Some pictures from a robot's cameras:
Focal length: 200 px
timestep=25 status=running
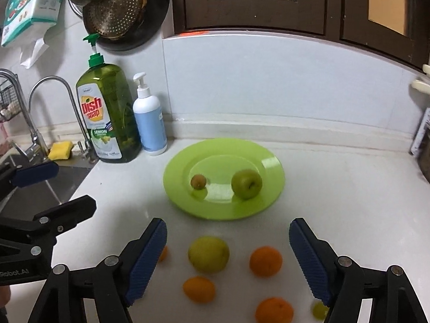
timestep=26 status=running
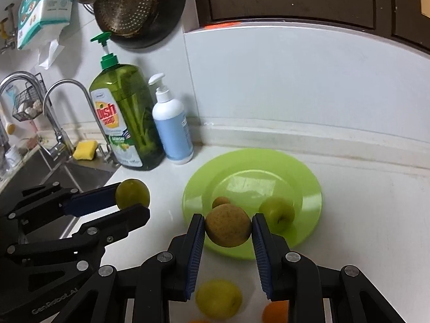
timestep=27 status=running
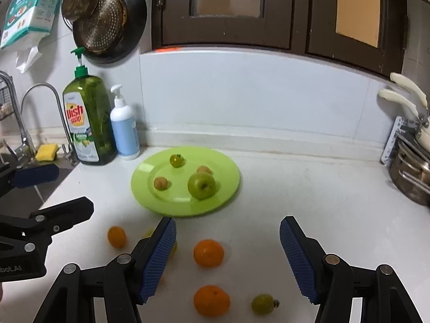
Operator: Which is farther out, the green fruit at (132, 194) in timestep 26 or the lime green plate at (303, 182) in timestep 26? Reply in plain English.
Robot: the lime green plate
